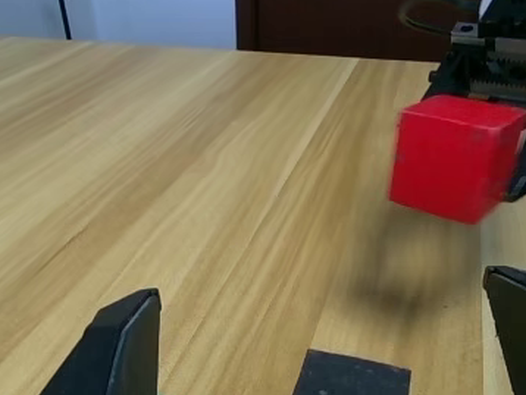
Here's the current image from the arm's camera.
the small matte red cube at (456, 143) breadth:
5.1 cm.
camera depth of the small matte red cube at (456, 143):
22.6 cm.
